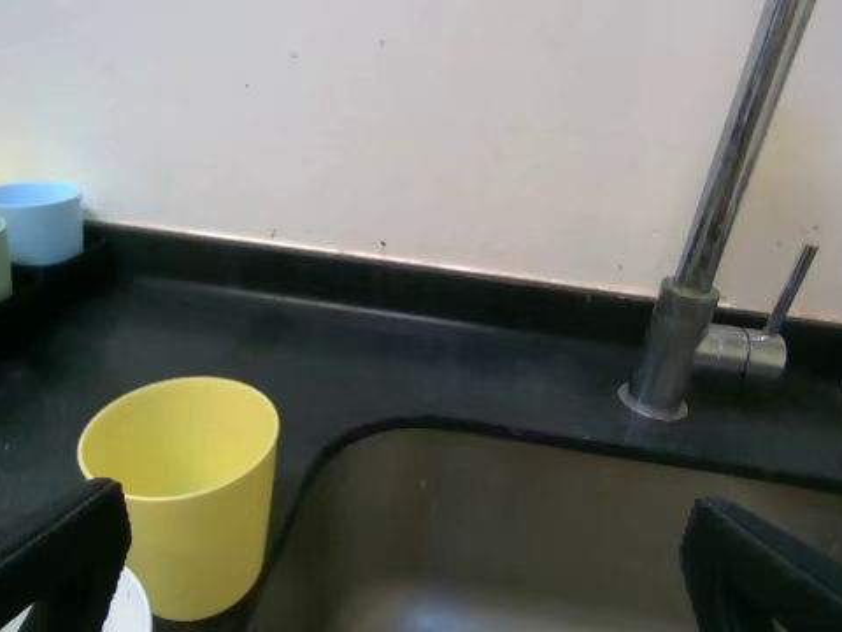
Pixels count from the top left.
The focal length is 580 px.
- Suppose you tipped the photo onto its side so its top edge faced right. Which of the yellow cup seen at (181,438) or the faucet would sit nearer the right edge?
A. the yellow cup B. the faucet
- B
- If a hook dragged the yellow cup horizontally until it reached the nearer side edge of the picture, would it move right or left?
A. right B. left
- B
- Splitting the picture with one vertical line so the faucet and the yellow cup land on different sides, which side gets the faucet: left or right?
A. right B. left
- A
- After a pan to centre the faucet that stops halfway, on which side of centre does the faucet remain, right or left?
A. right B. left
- A
